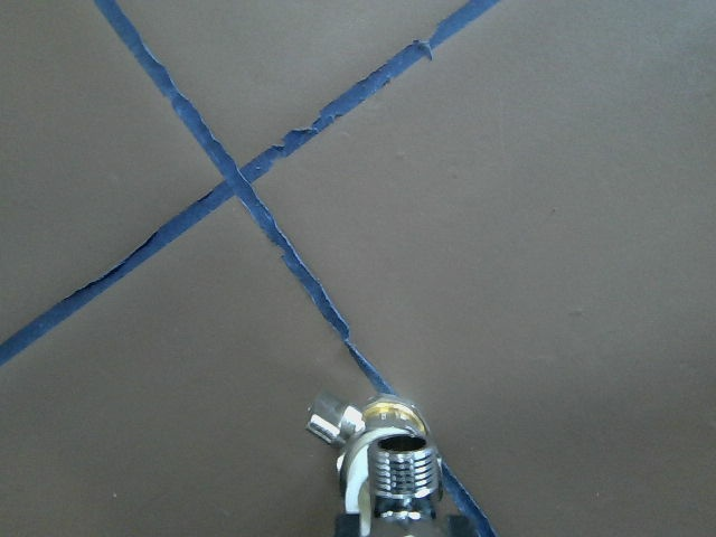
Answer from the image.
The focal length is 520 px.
the camera and the spot at x=107, y=437 more than 580 mm apart? Answer: No.
Please tell me the depth of the spot at x=167, y=460 as seen from the camera. Roughly is fine. Answer: Approx. 282 mm.
how far away is the spot at x=196, y=291 from the camera in this shot
Roughly is fine. Answer: Approx. 284 mm.
How much distance separates the camera from the spot at x=679, y=302? Roughly is fine. Answer: Approx. 275 mm.
What's the camera's distance to the spot at x=486, y=74? Roughly is fine. Answer: Approx. 281 mm.
